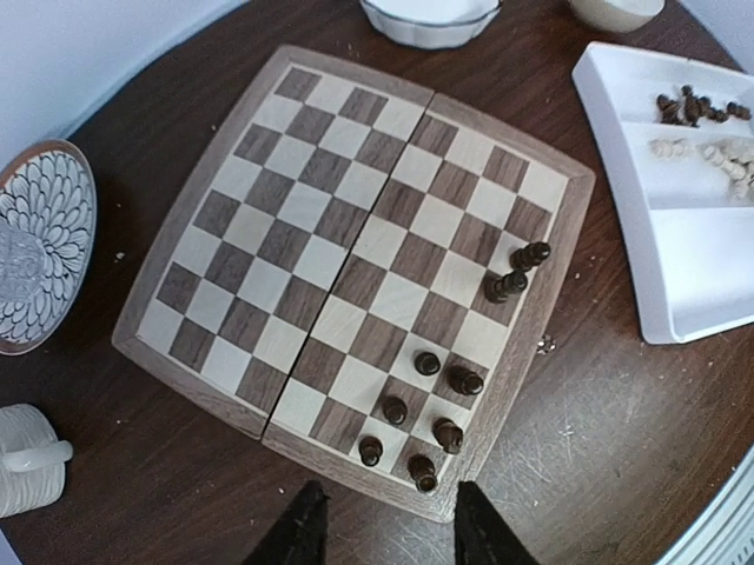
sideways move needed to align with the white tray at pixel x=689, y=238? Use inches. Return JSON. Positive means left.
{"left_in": -10.8}

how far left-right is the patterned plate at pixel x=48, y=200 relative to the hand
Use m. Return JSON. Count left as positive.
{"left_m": 0.341}

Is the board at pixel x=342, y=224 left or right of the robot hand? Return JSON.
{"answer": "left"}

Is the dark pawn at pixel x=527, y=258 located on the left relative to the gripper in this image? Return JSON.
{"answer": false}

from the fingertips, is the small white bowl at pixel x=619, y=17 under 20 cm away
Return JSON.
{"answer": false}

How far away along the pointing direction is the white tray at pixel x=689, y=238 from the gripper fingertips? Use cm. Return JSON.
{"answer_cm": 22.6}

